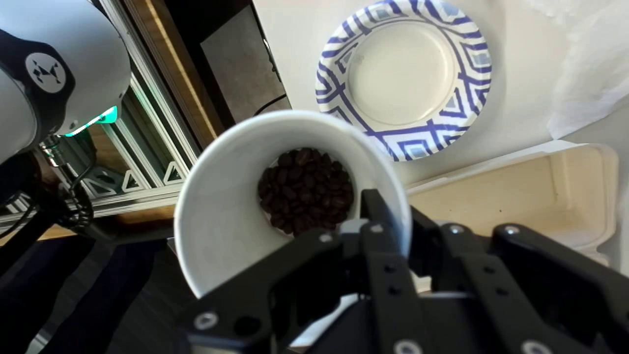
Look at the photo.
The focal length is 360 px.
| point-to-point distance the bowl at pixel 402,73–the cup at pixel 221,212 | 24cm |
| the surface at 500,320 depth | 8cm |
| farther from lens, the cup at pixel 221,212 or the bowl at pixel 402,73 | The bowl |
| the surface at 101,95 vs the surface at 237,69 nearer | The surface at 101,95 |
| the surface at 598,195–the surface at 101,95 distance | 56cm |
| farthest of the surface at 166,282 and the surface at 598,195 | The surface at 166,282 |
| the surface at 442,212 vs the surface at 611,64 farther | The surface at 442,212 |
